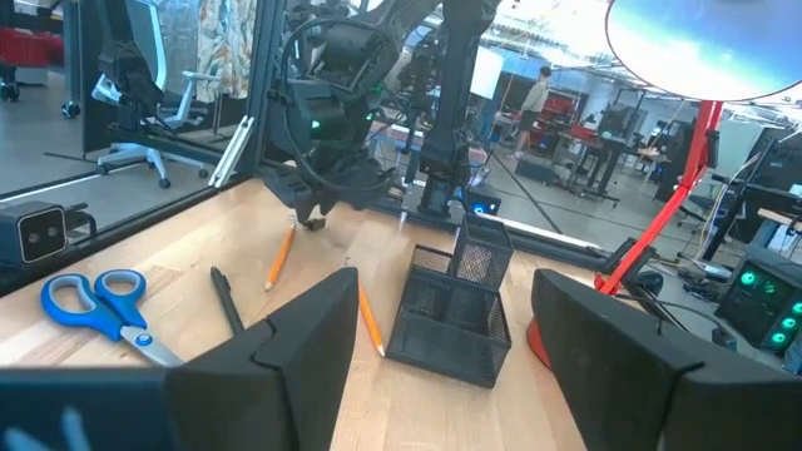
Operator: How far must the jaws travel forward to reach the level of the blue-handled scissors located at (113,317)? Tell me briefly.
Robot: 19.3 centimetres along the approach axis.
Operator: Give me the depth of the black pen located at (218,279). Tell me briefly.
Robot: Somewhere near 42.7 centimetres.
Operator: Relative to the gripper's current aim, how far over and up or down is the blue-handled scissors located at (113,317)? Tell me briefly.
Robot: Go 25.2 centimetres to the left and 13.8 centimetres down.
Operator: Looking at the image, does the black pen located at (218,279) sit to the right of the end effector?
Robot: nope
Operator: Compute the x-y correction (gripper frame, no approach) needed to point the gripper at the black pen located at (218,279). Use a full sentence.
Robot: Move the gripper 20.2 centimetres to the left and 15.1 centimetres down.
